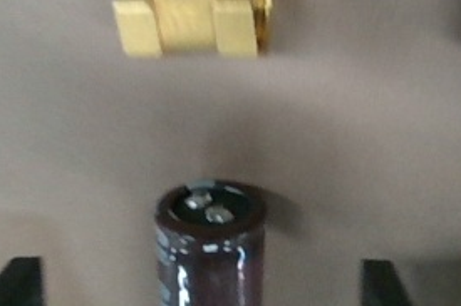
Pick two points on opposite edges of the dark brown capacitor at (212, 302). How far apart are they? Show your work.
Actual size: about 2.7 cm
Opposite edges: (161, 302), (260, 302)
Apparent size = 260 - 161 = 99 px
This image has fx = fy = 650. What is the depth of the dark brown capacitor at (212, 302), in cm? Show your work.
Distance = focal length * actual size / apparent size = 650 * 2.7 / 99 = 17.7 cm
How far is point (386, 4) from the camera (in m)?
0.163
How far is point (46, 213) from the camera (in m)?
0.207
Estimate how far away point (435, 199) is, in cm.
17.6
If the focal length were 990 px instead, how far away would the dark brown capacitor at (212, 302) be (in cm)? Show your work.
Distance = focal length * actual size / apparent size = 990 * 2.7 / 99 = 27.0 cm
